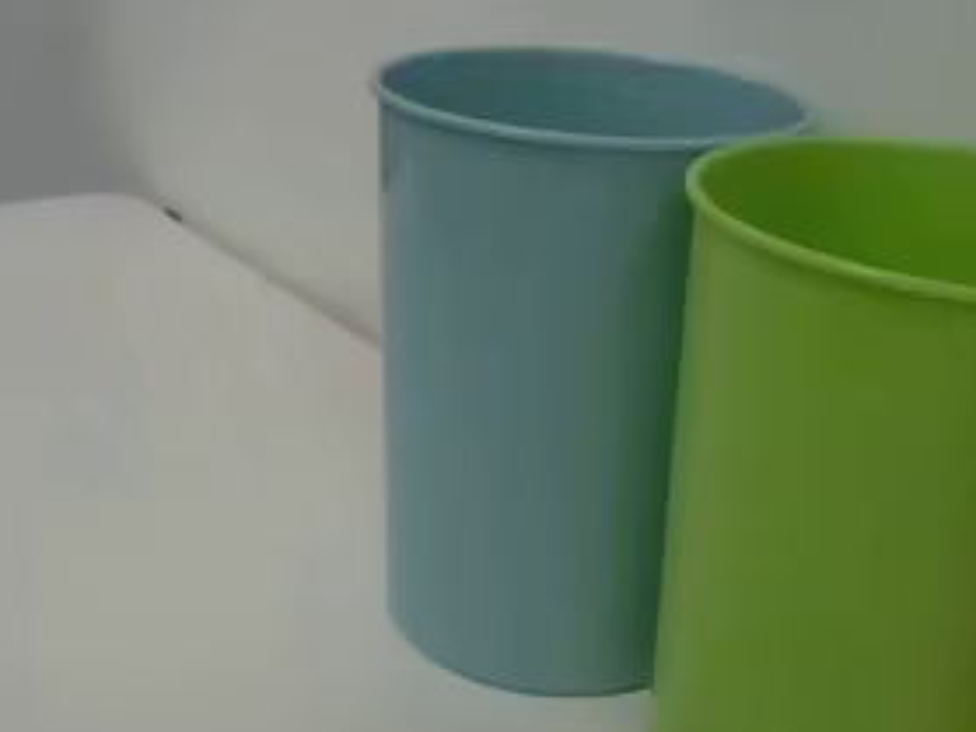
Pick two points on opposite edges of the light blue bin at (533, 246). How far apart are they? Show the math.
Real size ≈ 26.2 cm
Edges: (589, 54), (589, 691)
Apparent size = 691 - 54 = 637 px
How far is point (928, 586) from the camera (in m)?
0.38
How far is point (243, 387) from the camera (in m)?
0.78
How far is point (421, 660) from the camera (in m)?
0.56
